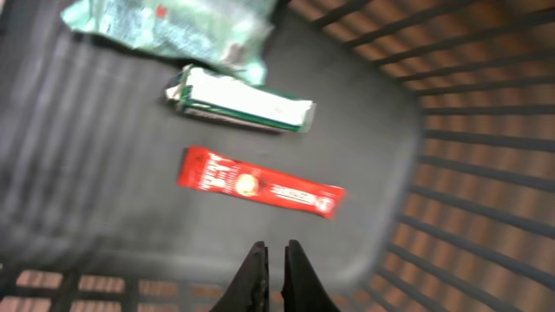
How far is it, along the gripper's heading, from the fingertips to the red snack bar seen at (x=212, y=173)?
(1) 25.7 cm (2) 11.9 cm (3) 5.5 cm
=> 2
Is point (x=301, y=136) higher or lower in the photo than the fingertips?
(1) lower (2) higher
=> 2
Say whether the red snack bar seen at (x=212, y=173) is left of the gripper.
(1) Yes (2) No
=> 1
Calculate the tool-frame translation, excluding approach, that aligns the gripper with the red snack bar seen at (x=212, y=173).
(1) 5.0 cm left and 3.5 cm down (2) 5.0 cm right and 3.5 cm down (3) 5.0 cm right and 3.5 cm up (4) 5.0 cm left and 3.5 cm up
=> 1
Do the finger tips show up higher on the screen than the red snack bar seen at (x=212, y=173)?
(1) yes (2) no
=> 2
